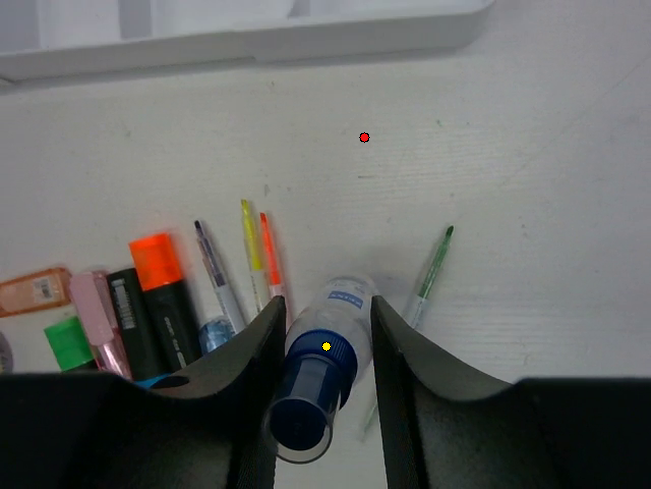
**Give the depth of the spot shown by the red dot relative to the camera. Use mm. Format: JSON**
{"estimate_mm": 240}

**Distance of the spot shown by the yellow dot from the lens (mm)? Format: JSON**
{"estimate_mm": 115}

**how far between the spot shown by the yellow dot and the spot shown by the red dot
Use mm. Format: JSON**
{"estimate_mm": 159}

